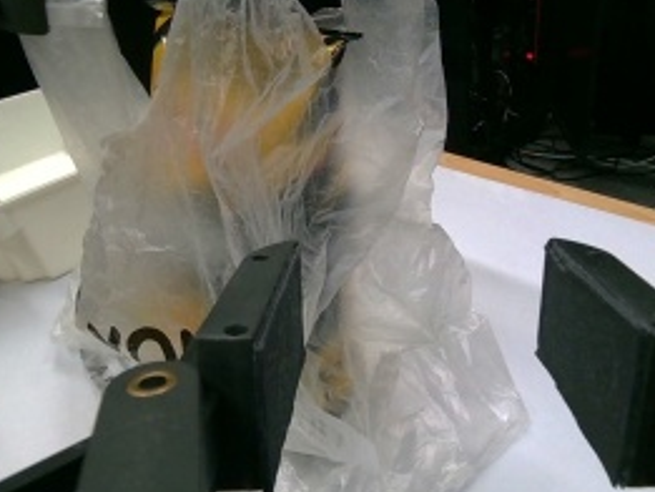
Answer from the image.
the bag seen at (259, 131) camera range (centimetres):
18.8
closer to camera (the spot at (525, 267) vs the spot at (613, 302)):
spot at (613, 302)
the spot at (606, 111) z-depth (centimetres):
199.0
